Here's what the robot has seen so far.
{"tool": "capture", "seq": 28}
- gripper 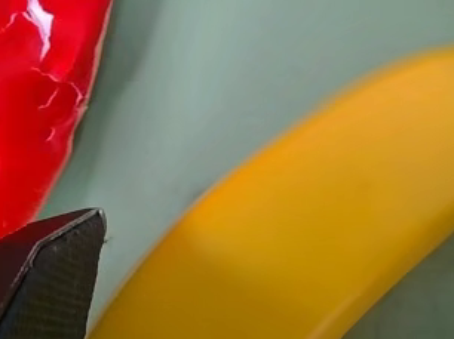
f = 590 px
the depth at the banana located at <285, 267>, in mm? It's roughly 94 millimetres from the lens.
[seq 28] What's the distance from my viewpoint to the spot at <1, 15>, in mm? About 114 millimetres.
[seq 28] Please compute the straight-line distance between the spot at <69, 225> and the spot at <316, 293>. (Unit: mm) I get 39 millimetres.
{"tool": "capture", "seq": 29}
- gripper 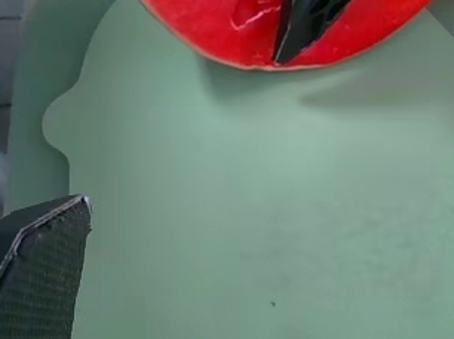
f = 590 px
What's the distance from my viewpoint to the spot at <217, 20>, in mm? The spot at <217, 20> sits about 217 millimetres away.
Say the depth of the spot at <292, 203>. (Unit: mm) Approximately 212 millimetres.
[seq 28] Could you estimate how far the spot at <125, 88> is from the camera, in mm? That's 123 millimetres.
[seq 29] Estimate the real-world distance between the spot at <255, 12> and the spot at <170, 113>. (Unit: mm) 52 millimetres
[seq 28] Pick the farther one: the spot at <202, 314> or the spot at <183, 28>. Looks like the spot at <183, 28>.
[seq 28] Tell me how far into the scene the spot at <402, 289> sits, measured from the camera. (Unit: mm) Its depth is about 103 millimetres.
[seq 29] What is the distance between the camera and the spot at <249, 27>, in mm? Looks like 224 millimetres.
